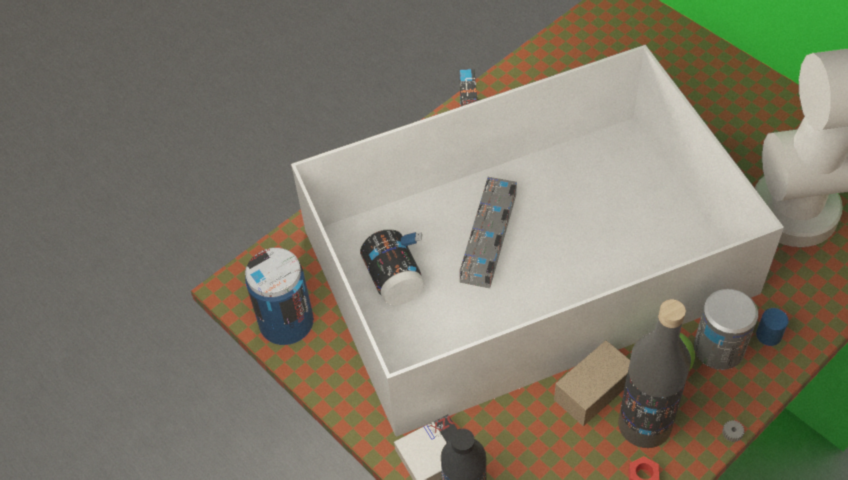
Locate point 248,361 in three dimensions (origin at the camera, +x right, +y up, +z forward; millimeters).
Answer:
(-428, -296, 2789)

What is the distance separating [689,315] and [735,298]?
10.7cm

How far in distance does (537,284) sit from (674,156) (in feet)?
1.056

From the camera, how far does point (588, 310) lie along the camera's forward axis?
5.156 feet

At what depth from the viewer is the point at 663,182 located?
188.0cm

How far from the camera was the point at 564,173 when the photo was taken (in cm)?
190.1

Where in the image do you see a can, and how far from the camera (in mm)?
(725,329), 1589 mm

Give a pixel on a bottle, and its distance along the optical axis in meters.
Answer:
(463, 457), 1.451 meters

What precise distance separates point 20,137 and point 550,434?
7.149 feet

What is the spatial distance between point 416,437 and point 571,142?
2.014ft

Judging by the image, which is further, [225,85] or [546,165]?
[225,85]

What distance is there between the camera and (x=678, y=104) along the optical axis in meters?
1.784

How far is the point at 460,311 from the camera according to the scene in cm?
175.0

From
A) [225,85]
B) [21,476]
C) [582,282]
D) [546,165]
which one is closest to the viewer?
[582,282]

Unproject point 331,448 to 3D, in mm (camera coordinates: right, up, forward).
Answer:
(-214, -482, 2642)

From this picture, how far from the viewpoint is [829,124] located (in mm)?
1522

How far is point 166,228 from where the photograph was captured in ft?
9.978

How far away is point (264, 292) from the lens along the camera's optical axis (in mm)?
1617

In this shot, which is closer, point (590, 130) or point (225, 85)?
point (590, 130)
